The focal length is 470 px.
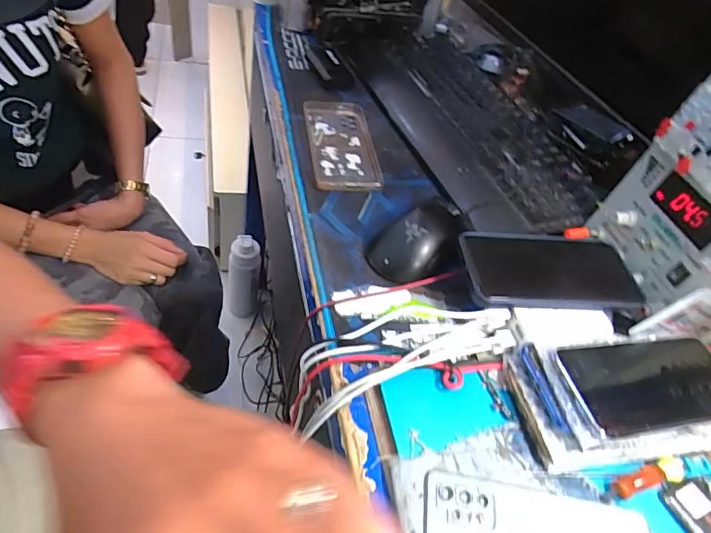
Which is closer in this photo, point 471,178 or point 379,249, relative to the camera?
point 379,249

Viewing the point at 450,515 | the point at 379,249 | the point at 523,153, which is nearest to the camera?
the point at 450,515

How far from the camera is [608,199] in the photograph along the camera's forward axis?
19.35 inches

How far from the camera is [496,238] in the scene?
44.0 cm

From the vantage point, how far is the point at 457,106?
64.1cm

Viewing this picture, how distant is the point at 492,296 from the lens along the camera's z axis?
387mm

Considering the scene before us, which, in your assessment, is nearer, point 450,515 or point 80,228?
point 450,515

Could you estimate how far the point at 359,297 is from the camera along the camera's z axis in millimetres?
415

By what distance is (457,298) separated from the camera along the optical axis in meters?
0.442

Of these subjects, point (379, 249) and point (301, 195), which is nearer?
point (379, 249)

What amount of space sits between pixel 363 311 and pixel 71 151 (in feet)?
2.053

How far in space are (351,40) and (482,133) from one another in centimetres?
28.7

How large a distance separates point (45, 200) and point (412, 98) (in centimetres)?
61.3

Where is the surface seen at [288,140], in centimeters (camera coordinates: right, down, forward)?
(-8.0, -15.1, 55.9)

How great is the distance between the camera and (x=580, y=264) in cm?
42.4

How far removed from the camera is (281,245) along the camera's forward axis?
49.23 inches

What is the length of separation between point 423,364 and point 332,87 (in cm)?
44.7

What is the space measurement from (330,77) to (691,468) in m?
0.595

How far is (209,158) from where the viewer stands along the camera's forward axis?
70.95 inches

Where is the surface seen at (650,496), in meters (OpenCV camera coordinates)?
(0.212, 0.165, 0.337)

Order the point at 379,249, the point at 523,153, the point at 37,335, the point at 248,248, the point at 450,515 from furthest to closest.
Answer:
1. the point at 248,248
2. the point at 523,153
3. the point at 379,249
4. the point at 450,515
5. the point at 37,335

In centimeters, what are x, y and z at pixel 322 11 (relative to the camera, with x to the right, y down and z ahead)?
(-4.9, -38.1, 69.5)

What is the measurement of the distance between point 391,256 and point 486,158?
8.59 inches
